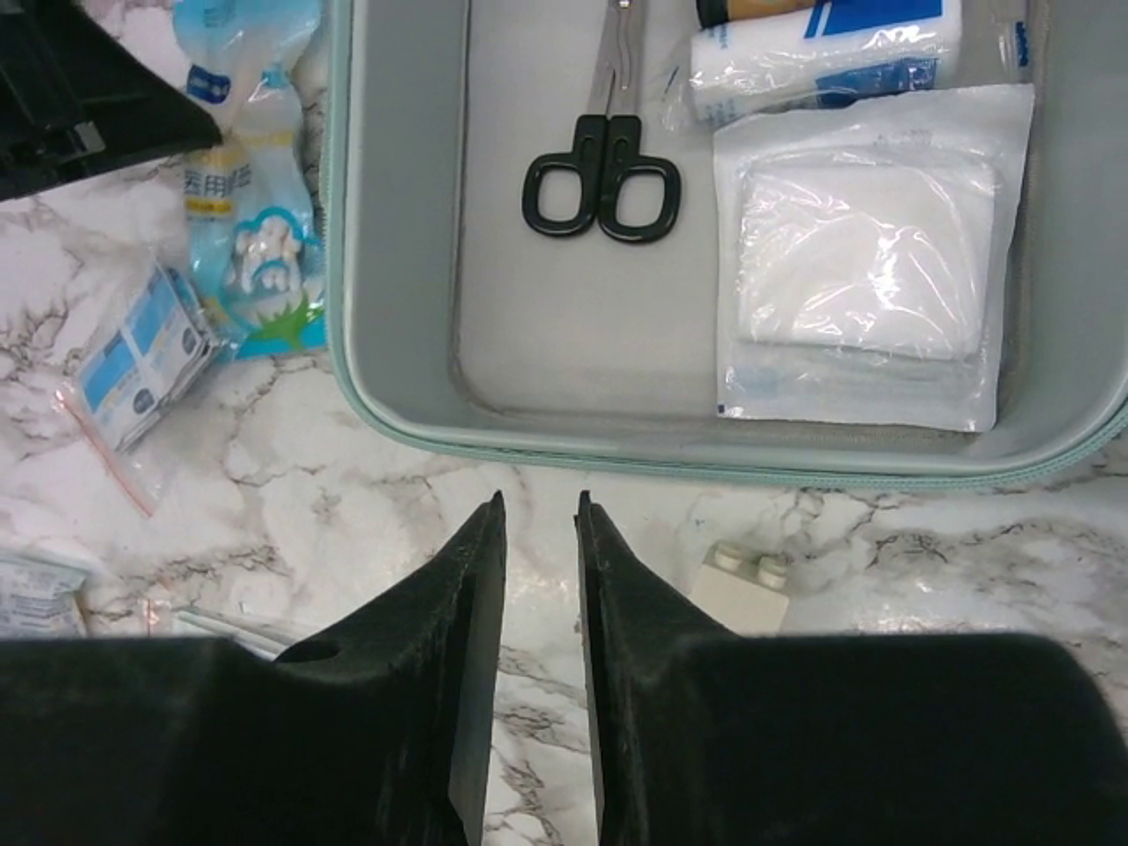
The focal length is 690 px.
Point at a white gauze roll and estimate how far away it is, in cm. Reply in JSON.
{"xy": [843, 51], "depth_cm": 21.8}
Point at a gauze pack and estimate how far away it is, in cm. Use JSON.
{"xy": [868, 212], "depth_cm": 22.6}
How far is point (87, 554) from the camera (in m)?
0.362
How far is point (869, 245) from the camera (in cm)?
22.6
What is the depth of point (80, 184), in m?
0.358
